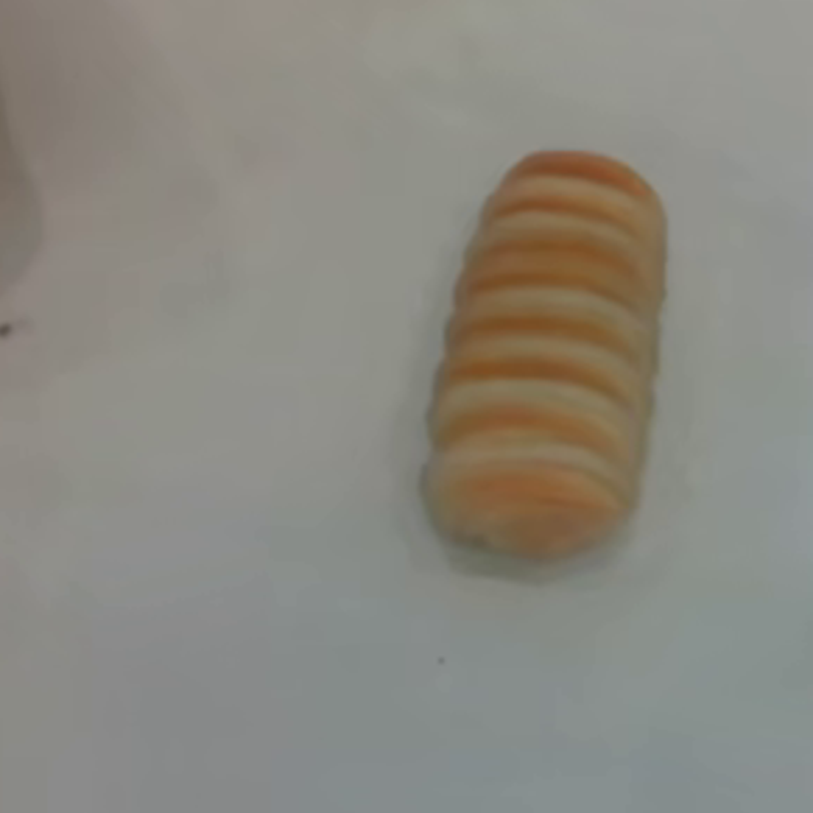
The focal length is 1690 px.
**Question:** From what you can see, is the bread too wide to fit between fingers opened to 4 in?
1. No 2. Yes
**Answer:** 1

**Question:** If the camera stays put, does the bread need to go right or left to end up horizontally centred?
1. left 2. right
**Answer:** 1

